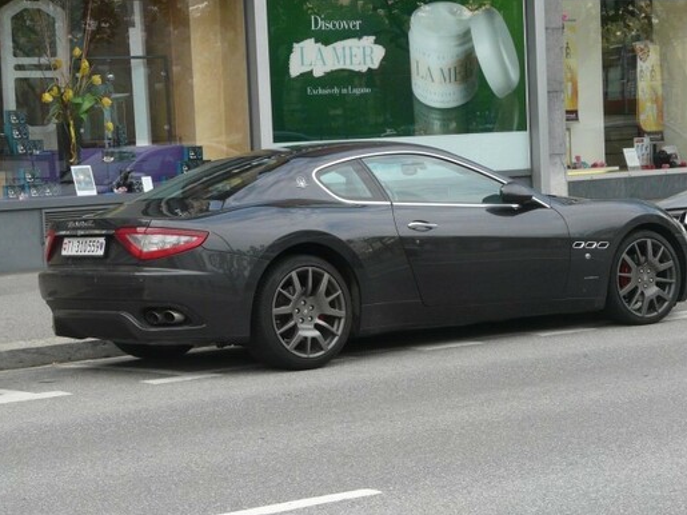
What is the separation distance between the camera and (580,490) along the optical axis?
604 centimetres

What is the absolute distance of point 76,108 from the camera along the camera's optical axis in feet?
53.1

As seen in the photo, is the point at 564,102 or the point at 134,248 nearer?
the point at 134,248

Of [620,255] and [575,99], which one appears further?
[575,99]

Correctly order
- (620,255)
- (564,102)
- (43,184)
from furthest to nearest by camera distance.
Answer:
(564,102), (43,184), (620,255)

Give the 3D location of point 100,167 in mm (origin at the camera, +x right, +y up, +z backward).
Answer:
(-2725, 1011, -16364)

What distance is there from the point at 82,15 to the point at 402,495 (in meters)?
11.2

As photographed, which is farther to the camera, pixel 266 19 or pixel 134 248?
pixel 266 19

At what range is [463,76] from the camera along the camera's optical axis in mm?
18452

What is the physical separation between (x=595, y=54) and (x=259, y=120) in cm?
557

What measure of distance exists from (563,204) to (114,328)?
3.48 metres

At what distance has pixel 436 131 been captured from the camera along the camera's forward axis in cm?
1825

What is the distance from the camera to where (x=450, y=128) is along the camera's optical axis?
18.3m

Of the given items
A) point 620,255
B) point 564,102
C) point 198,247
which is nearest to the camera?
point 198,247

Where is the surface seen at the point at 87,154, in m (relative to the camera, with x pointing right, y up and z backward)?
(-2.86, 1.16, -16.29)

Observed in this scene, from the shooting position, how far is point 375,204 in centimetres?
978

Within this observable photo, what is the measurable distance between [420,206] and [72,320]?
8.06 ft

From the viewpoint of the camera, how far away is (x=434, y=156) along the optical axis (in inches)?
404

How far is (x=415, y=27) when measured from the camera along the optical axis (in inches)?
710

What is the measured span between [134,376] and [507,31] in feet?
34.2

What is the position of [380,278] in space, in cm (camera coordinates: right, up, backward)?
(25, -14, -961)

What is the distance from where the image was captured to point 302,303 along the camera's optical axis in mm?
9263

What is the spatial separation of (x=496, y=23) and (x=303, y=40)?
291 centimetres
